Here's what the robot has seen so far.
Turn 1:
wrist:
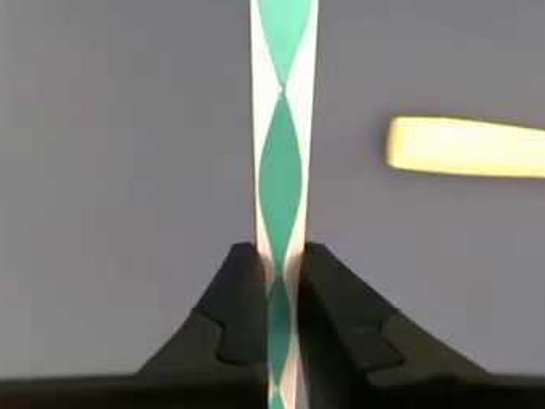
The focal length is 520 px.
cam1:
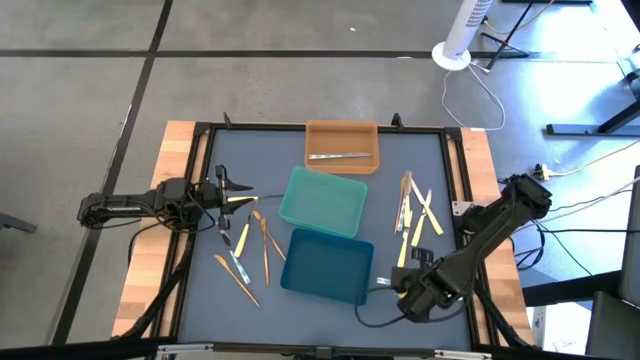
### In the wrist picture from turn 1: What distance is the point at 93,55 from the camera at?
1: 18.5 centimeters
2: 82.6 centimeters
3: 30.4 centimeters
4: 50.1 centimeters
1

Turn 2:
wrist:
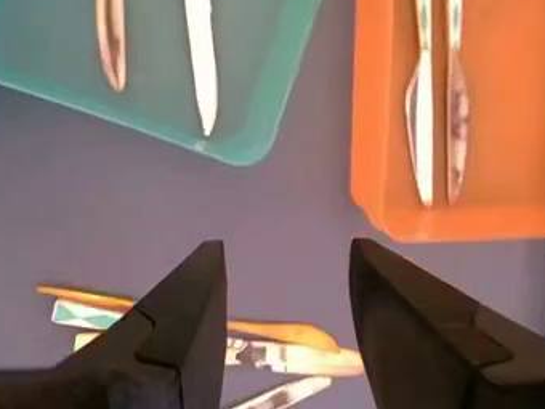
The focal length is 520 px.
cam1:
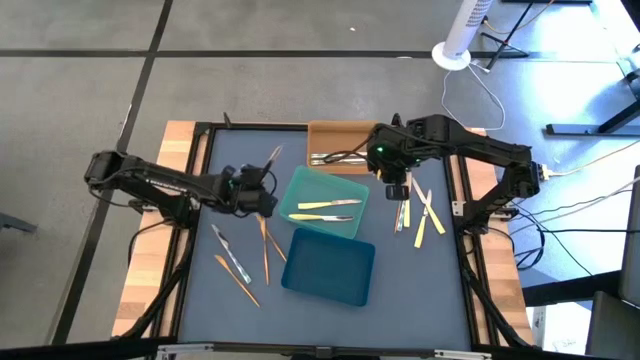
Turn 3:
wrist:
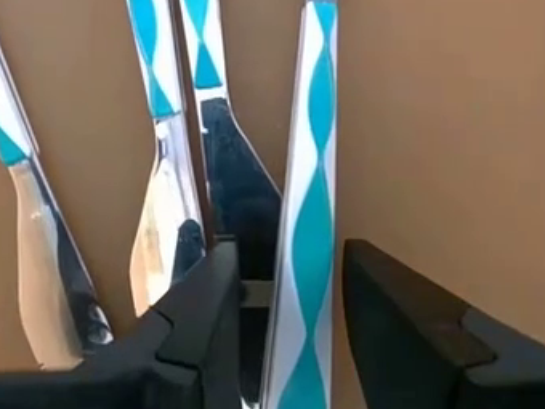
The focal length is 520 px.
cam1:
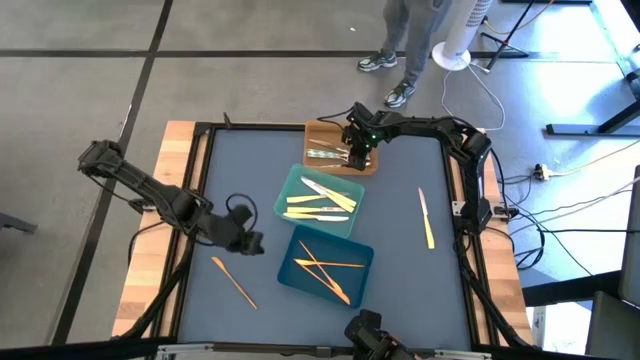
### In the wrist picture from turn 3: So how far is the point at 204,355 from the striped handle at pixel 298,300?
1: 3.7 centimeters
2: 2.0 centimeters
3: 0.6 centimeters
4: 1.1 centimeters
1

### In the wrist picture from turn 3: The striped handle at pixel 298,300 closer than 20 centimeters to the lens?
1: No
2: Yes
2

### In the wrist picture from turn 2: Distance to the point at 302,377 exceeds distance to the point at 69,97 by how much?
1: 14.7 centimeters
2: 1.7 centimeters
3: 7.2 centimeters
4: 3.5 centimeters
3

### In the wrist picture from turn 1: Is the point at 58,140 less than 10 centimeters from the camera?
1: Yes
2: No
2

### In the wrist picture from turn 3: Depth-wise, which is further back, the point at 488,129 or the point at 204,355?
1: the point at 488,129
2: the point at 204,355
1

